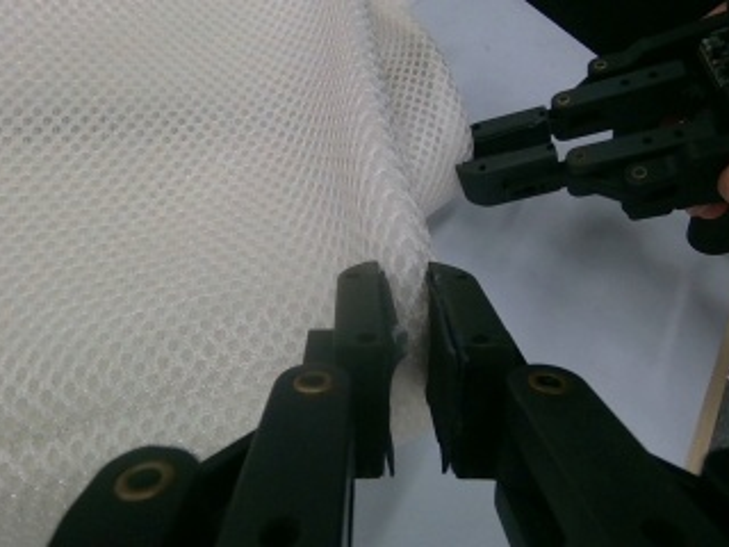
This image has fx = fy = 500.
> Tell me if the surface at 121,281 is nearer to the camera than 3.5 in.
No.
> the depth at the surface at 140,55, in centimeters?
Close to 20.5 cm.
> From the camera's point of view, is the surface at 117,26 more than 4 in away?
Yes.
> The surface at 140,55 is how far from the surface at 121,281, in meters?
That's roughly 0.101 m.
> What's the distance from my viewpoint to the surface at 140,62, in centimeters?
That's 20.4 cm.
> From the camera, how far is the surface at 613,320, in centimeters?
Estimated at 25.5 cm.
